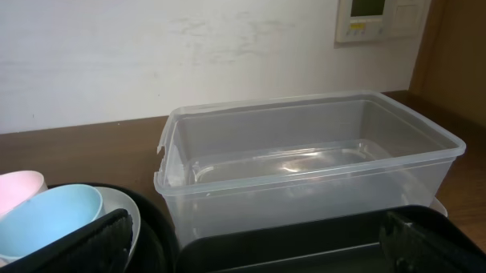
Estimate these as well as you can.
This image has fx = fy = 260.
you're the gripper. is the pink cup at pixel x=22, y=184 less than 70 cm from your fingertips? yes
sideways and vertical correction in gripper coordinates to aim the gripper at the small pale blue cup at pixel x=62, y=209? left: 18.1 cm, then down: 9.9 cm
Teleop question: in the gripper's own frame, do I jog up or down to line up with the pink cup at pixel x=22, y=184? down
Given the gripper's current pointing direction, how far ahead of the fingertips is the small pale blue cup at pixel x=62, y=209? 11.6 cm
